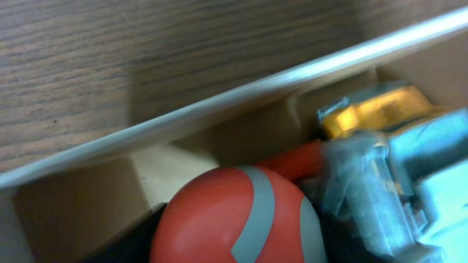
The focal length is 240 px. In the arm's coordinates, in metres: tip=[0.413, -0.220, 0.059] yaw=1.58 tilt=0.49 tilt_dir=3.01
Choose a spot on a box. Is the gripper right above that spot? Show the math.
Box: at (101, 180)
Spot straight below the gripper: (233, 215)
Offset right in the image ~ -0.081 m
Offset up in the image ~ 0.004 m
Image right, in the arm's axes = (cos(yaw), sin(yaw)) = (cos(1.58), sin(1.58)) = (-0.009, 1.000)
Image up, in the arm's axes = (-sin(yaw), cos(yaw)) = (-1.000, -0.009)
Move = offset right * image right + offset up * image up = -0.081 * (-0.009, 1.000) + 0.004 * (-1.000, -0.009) = (-0.003, -0.081) m
Goal = tip + move = (0.413, -0.220) + (-0.003, -0.081) = (0.410, -0.301) m
Length of the move = sqrt((-0.003)**2 + (-0.081)**2) = 0.081 m
Lined up (within 0.02 m)? 0.081 >= 0.02, so no
